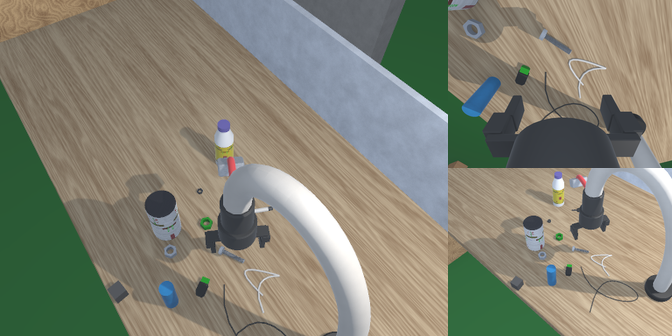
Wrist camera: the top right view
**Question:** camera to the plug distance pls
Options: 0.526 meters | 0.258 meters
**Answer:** 0.258 meters

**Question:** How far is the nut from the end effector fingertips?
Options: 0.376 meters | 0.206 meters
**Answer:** 0.206 meters

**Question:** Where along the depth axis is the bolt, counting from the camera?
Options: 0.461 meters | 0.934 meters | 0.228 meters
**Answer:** 0.228 meters

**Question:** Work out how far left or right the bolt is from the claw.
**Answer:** 0.012 meters to the left

